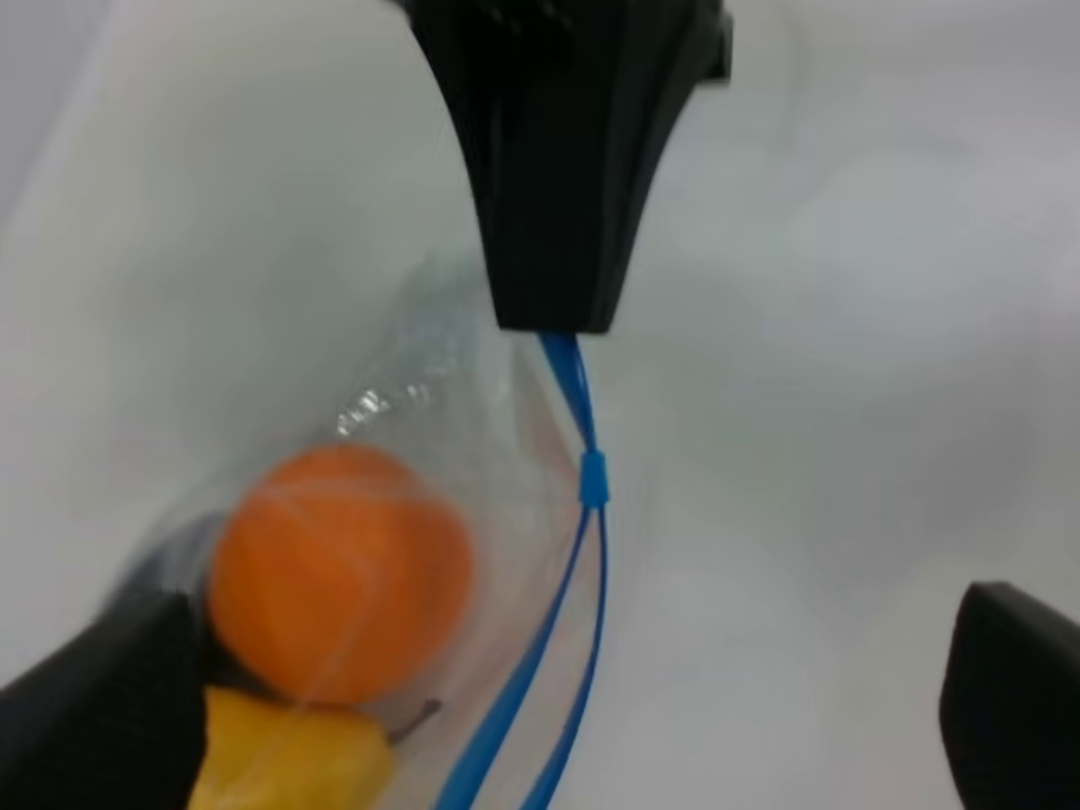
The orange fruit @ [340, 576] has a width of 7.8cm.
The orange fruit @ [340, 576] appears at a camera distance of 30.5cm.
